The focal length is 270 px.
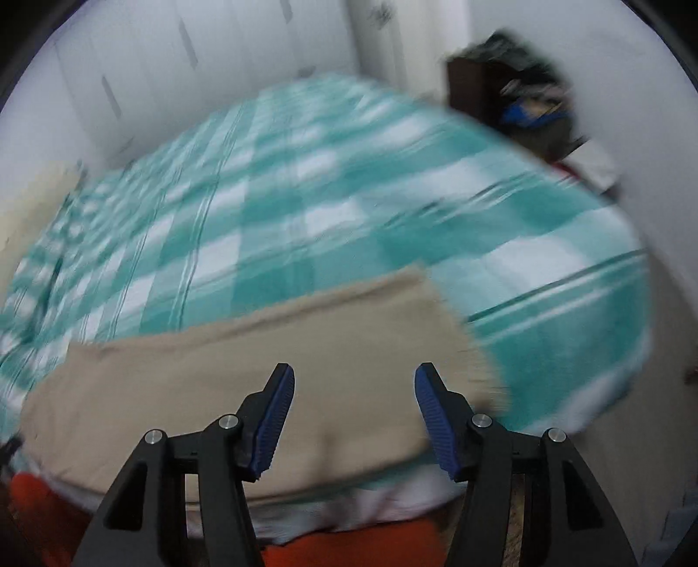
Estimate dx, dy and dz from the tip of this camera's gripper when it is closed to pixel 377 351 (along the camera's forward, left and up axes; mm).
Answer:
(66, -17, -3)

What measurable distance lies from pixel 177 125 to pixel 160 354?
2.335 m

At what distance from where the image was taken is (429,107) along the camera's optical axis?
430 mm

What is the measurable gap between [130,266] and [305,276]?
0.430 meters

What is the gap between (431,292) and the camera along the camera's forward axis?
0.220 meters

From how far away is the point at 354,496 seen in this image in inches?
5.78

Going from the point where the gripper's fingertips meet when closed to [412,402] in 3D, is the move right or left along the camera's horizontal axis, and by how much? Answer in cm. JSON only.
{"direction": "right", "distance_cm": 3.7}

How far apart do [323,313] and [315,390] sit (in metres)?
0.076

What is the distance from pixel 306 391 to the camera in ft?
0.614

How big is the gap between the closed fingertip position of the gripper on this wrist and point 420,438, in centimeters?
6.3

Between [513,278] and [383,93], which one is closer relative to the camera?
[513,278]

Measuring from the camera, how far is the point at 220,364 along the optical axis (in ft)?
0.740

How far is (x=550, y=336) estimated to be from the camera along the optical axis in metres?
0.159

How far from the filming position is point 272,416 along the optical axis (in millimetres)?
84

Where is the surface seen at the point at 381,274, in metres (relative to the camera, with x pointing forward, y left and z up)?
(0.255, -0.028, 0.023)

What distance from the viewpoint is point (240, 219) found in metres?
0.381

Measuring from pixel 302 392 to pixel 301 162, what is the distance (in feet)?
1.383

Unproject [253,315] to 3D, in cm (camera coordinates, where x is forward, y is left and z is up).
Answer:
(26.1, 10.1, -1.7)

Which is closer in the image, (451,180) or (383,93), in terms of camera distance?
(451,180)

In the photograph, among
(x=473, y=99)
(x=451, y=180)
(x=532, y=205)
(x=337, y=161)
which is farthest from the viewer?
(x=473, y=99)

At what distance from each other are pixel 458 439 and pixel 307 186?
0.406m

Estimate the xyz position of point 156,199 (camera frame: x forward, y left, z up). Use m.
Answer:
(0.566, 0.552, 0.281)

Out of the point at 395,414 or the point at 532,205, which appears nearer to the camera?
the point at 395,414

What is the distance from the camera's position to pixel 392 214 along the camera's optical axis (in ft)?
1.011

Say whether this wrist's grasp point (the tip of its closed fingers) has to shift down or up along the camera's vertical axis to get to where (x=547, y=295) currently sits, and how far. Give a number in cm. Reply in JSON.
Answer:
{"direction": "up", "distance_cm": 4.0}

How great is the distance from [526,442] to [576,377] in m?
0.129

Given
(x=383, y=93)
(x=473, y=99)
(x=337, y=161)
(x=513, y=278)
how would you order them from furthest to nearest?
1. (x=473, y=99)
2. (x=383, y=93)
3. (x=337, y=161)
4. (x=513, y=278)
